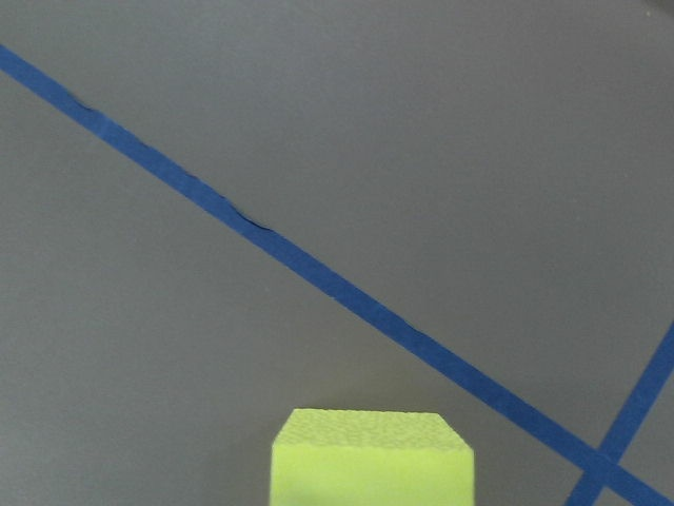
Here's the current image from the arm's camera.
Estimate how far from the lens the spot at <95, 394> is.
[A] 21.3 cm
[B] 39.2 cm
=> A
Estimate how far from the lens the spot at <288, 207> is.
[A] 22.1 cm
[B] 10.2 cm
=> A
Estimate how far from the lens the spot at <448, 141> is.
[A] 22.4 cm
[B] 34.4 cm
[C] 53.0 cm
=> A
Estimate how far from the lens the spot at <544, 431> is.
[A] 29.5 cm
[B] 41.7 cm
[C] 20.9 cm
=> C
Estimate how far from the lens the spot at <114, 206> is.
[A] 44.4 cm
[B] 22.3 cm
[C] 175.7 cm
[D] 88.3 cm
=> B
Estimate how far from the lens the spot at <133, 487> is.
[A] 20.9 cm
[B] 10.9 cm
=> A
